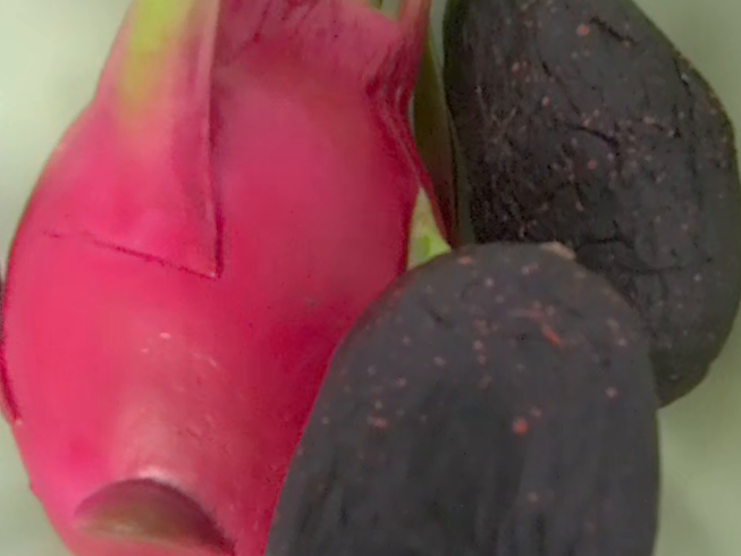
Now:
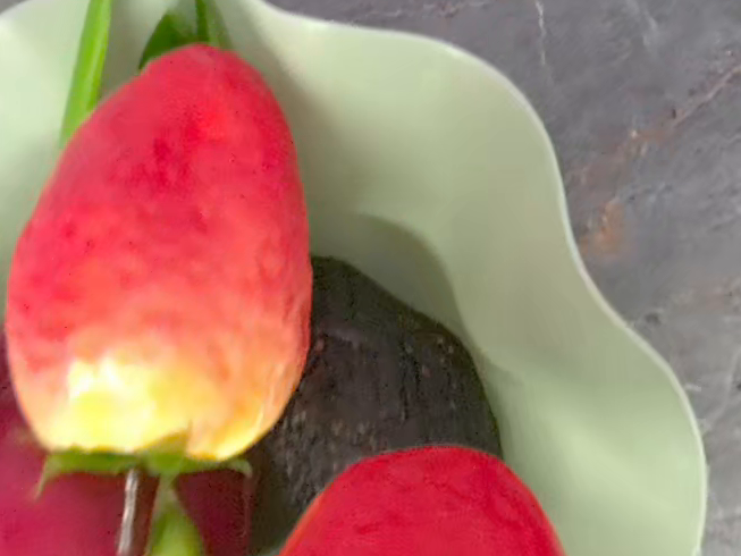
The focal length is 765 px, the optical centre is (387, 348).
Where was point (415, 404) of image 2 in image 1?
[683, 101]
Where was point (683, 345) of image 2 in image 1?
out of view
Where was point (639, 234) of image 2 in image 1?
out of view
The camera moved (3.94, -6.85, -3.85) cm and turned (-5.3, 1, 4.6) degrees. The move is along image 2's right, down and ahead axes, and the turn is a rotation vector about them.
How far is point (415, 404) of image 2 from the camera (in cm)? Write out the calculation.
In image 1: (683, 101)
Lens distortion: small, but non-square pixels can throw off triangulation
Depth by eye ≈ 16.9 cm
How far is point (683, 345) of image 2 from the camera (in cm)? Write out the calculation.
In image 1: out of view, so can't triangulate
Depth by eye ≈ 20.0 cm
